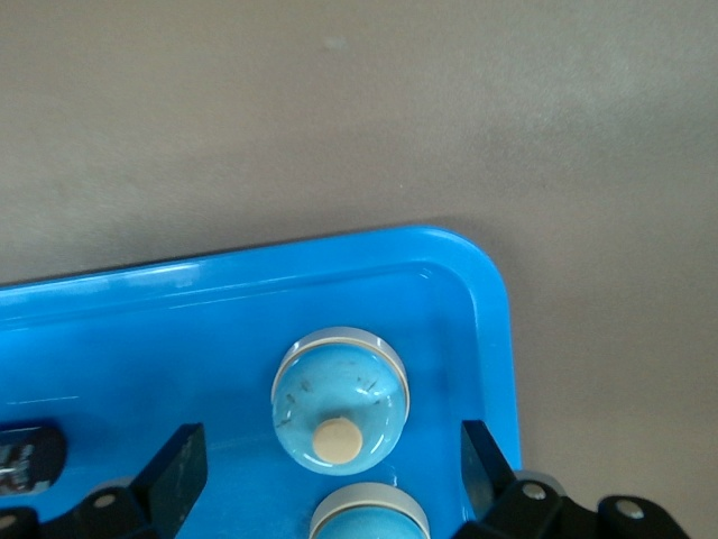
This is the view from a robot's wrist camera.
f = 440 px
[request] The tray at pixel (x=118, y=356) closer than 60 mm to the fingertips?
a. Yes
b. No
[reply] b.
